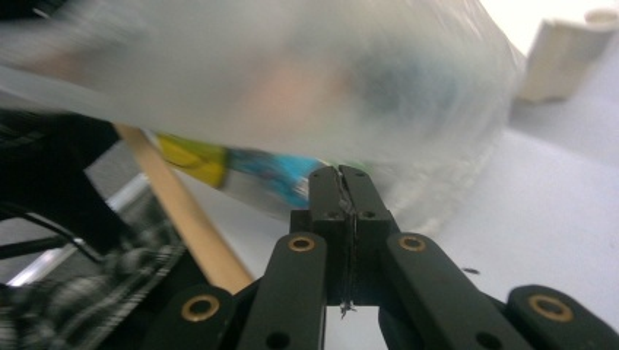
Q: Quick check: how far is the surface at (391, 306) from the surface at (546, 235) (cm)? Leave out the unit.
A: 19
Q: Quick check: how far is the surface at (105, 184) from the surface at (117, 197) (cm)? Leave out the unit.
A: 11
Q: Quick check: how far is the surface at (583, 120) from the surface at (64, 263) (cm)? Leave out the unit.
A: 154
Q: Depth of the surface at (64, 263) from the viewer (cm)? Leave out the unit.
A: 120
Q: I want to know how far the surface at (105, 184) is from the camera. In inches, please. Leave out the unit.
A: 53
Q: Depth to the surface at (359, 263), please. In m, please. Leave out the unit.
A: 0.08
